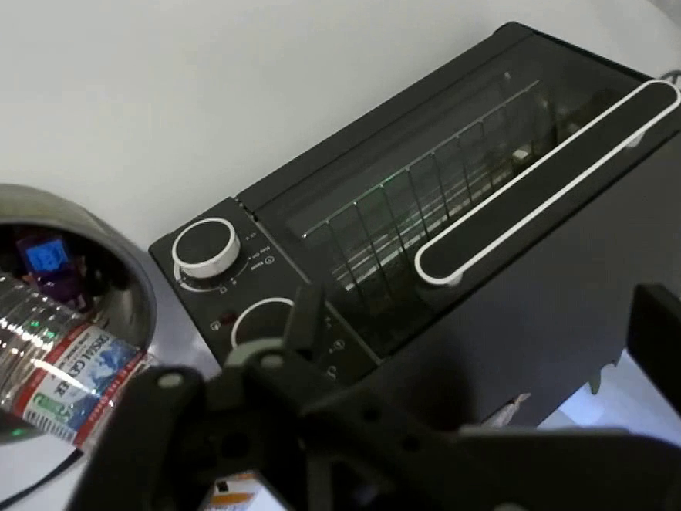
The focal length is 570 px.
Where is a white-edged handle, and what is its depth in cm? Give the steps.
Location: (546, 183)
Endpoints: (533, 163), (560, 197)
Span in pixels = sqrt((560 - 533)**2 + (197 - 163)**2) = 43 px
Physical span ~ 2.7 cm
Depth = focal length * physical span / span in pixels = 570 * 2.7 / 43 = 35.8 cm
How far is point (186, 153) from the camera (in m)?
0.406
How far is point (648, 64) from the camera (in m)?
0.680
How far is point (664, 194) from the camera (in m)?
0.413
